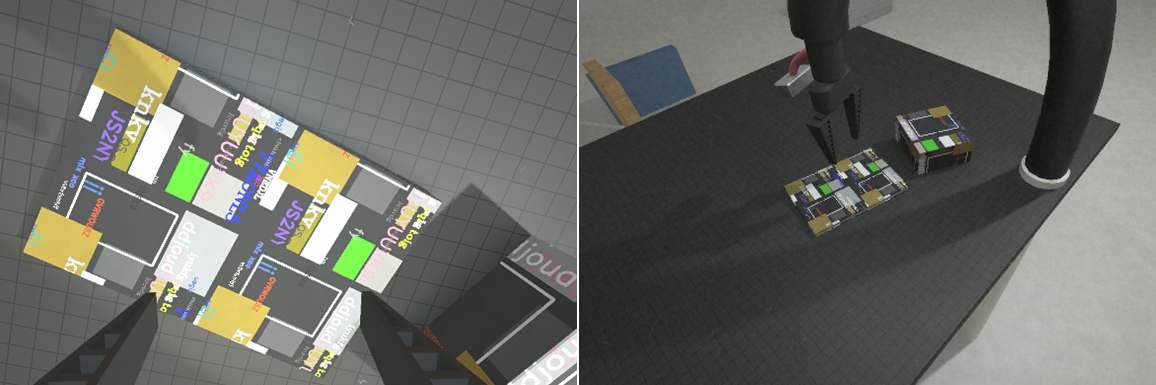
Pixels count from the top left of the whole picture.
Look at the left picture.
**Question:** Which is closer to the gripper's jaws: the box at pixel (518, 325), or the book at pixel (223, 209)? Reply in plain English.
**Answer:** Between the box at pixel (518, 325) and the book at pixel (223, 209), my fingertips are closest to the book.

